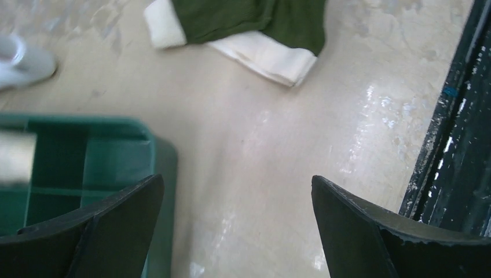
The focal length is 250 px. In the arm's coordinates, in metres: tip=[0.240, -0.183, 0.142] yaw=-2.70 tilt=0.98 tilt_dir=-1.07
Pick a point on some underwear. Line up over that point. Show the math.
Underwear: at (249, 22)
Where the gripper would land: (251, 178)
Gap right in the image ≈ -0.003 m
Gap up in the image ≈ 0.179 m
Image right, in the arm's axes = (cos(yaw), sin(yaw)) = (cos(-2.70), sin(-2.70)) = (-0.904, -0.427)
Image up, in the arm's axes = (-sin(yaw), cos(yaw)) = (0.427, -0.904)
Move = gap right · image right + gap up · image up = -0.003 · (-0.904, -0.427) + 0.179 · (0.427, -0.904) = (0.079, -0.161) m
Goal = tip + move = (0.240, -0.183) + (0.079, -0.161) = (0.319, -0.344) m
Distance to move = √(0.079² + (-0.161)²) = 0.179 m
Lined up before the move (within 0.02 m)? 0.179 ≥ 0.02, so no
